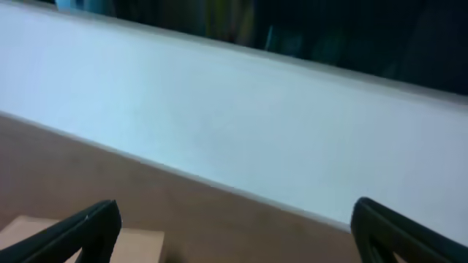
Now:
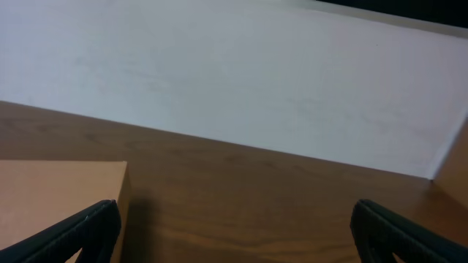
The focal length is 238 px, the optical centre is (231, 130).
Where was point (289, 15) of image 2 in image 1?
[328, 92]
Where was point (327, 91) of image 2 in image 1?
[363, 165]
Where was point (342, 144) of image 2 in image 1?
hidden
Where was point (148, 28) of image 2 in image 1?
[197, 95]
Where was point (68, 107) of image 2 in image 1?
[121, 152]
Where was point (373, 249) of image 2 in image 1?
on the gripper
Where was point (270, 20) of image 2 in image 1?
[309, 95]
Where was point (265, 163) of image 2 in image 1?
[293, 231]
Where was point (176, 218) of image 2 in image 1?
out of view
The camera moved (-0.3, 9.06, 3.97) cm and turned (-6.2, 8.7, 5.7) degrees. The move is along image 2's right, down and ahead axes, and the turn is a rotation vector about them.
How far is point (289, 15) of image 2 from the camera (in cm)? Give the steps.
In image 1: (328, 92)
Lens distortion: small
Without the rotation = (328, 92) rotated by (6.2, -8.7, -5.7) degrees = (285, 60)
Shift in y = 60 - 15 = 45 px
Pixels from centre = 60 - 130 = -70 px
Depth = (focal length × move down - pixels from centre × move ahead) / shift = (238 × 9.06 - (-70) × 3.97) / 45 = (2156.28 - (-277.9)) / 45 = 2434.18 / 45 = 54.1 cm
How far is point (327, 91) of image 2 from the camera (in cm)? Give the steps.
In image 1: (363, 165)
Lens distortion: small
Without the rotation = (363, 165) rotated by (6.2, -8.7, -5.7) degrees = (320, 127)
Shift in y = 127 - 91 = 36 px
Pixels from centre = 127 - 130 = -3 px
Depth = (focal length × move down - pixels from centre × move ahead) / shift = (238 × 9.06 - (-3) × 3.97) / 36 = (2156.28 - (-11.91)) / 36 = 2168.19 / 36 = 60.2 cm
